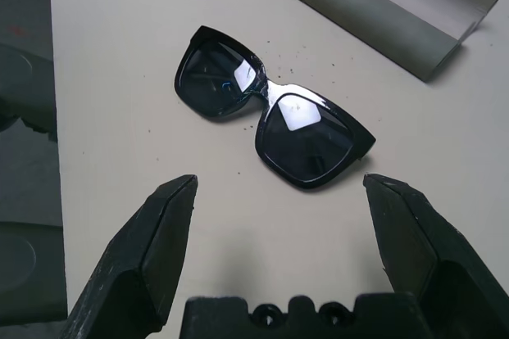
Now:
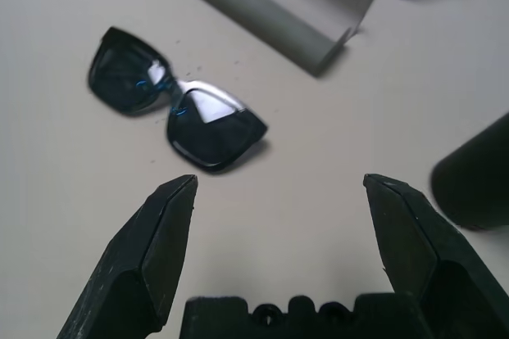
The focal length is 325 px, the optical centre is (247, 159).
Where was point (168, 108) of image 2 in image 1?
[258, 114]
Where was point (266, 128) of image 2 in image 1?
[372, 141]
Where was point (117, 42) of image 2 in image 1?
[206, 41]
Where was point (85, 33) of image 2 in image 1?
[174, 34]
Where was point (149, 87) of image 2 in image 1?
[239, 90]
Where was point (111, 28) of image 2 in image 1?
[201, 27]
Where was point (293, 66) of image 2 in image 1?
[398, 70]
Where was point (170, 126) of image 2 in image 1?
[260, 134]
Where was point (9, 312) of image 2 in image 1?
hidden
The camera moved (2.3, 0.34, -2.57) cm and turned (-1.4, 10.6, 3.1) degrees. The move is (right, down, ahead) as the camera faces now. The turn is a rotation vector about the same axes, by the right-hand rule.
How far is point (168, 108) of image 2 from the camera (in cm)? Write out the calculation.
Same point in image 1: (258, 114)
Lens distortion: small
With the camera's turn undone = (258, 114) rotated by (1.4, -10.6, -3.1) degrees = (195, 106)
Disparity in x = 195 - 168 = 27 px
Pixels from centre = 195 - 247 = -52 px
Depth = (focal length · move right - pixels from centre · move ahead) / disparity = (325 · 2.3 - (-52) · (-2.57)) / 27 = (747.5 - 133.64) / 27 = 613.86 / 27 = 22.7 cm
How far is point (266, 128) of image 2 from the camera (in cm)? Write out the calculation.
Same point in image 1: (372, 141)
Lens distortion: small
With the camera's turn undone = (372, 141) rotated by (1.4, -10.6, -3.1) degrees = (306, 129)
Disparity in x = 306 - 266 = 40 px
Pixels from centre = 306 - 247 = 59 px
Depth = (focal length · move right - pixels from centre · move ahead) / disparity = (325 · 2.3 - 59 · (-2.57)) / 40 = (747.5 - (-151.63)) / 40 = 899.13 / 40 = 22.5 cm
